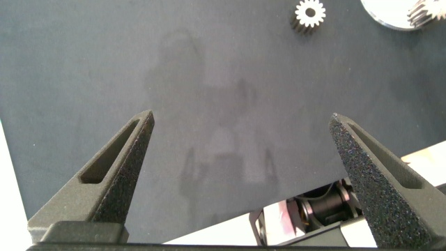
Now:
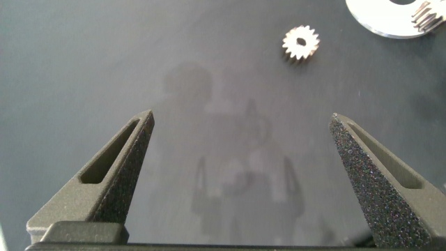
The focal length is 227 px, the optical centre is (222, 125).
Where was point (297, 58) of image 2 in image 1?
[306, 25]
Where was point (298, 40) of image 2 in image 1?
[308, 10]
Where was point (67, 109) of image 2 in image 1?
[85, 32]
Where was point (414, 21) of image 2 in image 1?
[409, 15]
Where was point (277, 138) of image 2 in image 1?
[273, 93]
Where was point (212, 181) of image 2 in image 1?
[211, 120]
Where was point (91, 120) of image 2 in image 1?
[107, 47]
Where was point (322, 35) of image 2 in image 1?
[329, 10]
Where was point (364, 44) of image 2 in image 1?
[364, 27]
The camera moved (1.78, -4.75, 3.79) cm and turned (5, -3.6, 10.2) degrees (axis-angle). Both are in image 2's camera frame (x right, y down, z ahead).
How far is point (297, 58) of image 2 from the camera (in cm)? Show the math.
Match in image 1: (306, 25)
Lens distortion: small
With the camera's turn undone = (306, 25) rotated by (-5, 3.6, -10.2) degrees = (302, 32)
Disparity in y = 32 - 58 = -26 px
Pixels from centre = 32 - 125 = -93 px
Depth = (focal length * move down - pixels from centre * move ahead) / disparity = (227 * (-4.75) - (-93) * 3.79) / (-26) = (-1078.25 - (-352.47)) / (-26) = -725.78 / (-26) = 27.9 cm
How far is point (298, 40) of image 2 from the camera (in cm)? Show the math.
Match in image 1: (308, 10)
Lens distortion: small
With the camera's turn undone = (308, 10) rotated by (-5, 3.6, -10.2) degrees = (301, 17)
Disparity in y = 17 - 40 = -23 px
Pixels from centre = 17 - 125 = -108 px
Depth = (focal length * move down - pixels from centre * move ahead) / disparity = (227 * (-4.75) - (-108) * 3.79) / (-23) = (-1078.25 - (-409.32)) / (-23) = -668.93 / (-23) = 29.1 cm
